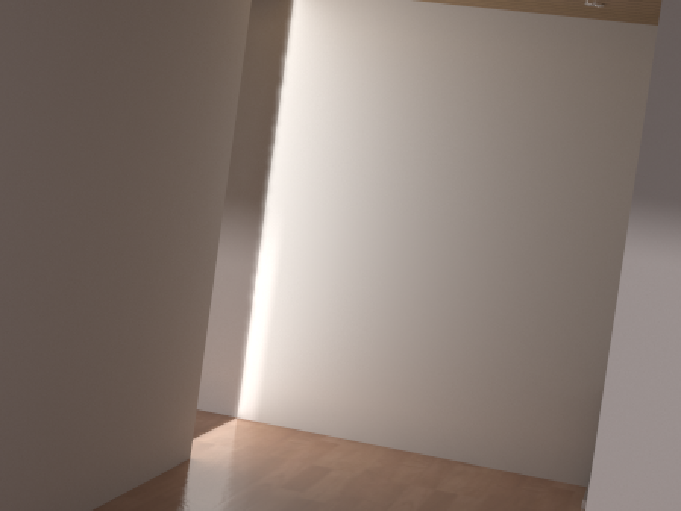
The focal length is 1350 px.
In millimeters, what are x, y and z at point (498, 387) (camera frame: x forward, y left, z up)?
(8042, -933, -780)

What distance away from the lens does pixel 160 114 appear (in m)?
6.09

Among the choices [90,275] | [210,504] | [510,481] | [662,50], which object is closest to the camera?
[662,50]

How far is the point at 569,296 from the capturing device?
7916mm

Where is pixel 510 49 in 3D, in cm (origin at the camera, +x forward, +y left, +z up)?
(794, -100, 122)

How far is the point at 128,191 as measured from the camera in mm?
5881

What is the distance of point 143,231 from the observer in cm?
612

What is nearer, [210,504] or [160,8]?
[160,8]

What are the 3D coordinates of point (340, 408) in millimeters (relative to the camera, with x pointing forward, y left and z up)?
(8291, 1, -938)

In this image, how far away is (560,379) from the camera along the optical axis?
7950 mm

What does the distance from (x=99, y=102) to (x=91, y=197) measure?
0.40 m

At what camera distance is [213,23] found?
6.56 m

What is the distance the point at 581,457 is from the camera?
7.94 m

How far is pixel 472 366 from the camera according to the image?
26.5ft

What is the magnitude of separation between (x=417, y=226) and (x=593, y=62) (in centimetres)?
141

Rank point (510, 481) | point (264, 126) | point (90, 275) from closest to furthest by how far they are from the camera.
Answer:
point (90, 275), point (510, 481), point (264, 126)

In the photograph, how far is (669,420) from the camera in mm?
4933

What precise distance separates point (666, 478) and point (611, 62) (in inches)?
136

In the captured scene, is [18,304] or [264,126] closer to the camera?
[18,304]

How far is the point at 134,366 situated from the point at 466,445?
8.49 feet

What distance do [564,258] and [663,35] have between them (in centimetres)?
315

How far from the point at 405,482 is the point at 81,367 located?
2.38 meters
